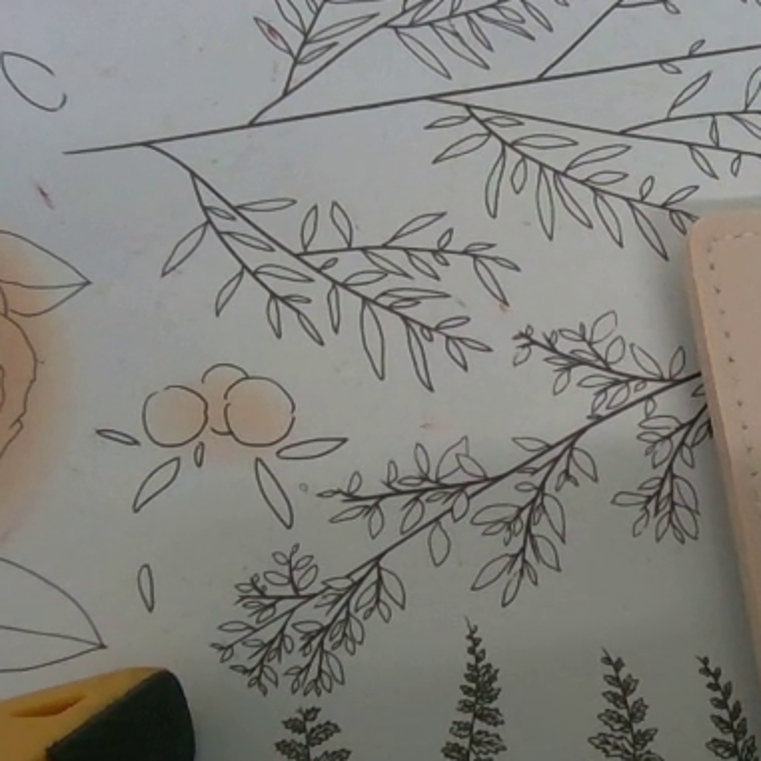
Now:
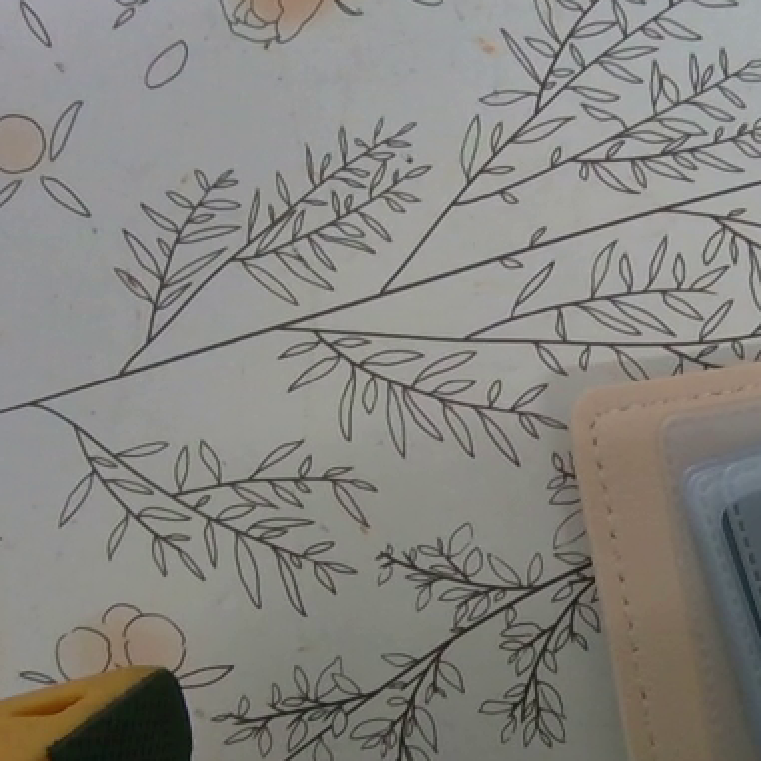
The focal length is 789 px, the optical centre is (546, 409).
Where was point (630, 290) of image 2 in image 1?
out of view
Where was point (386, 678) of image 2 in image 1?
[515, 462]
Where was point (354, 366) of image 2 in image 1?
[505, 145]
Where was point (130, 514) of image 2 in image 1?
[246, 269]
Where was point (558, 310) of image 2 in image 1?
[712, 118]
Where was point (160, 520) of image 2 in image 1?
[280, 278]
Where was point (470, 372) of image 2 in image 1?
[623, 165]
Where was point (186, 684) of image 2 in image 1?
[291, 455]
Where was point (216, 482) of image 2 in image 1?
[346, 245]
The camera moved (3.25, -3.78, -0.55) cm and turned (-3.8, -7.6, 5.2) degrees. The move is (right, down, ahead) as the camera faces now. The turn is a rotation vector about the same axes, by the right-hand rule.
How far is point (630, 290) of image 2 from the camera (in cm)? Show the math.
Match in image 1: out of view, so can't triangulate
Depth ≈ 11.1 cm
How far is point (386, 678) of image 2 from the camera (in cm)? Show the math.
Match in image 1: (515, 462)
Lens distortion: small
Without the rotation = (515, 462) rotated by (3.8, 7.6, -5.2) degrees = (622, 408)
Parallax in y = 408 − 678 = -270 px
Pixels from centre = 408 − 409 = -1 px
Depth = (focal length × move down − pixels from centre × move ahead) ÷ parallax = (789 × (-3.78) − (-1) × (-0.55)) ÷ (-270) = (-2982.42 − 0.55) ÷ (-270) = -2982.97 ÷ (-270) = 11.0 cm
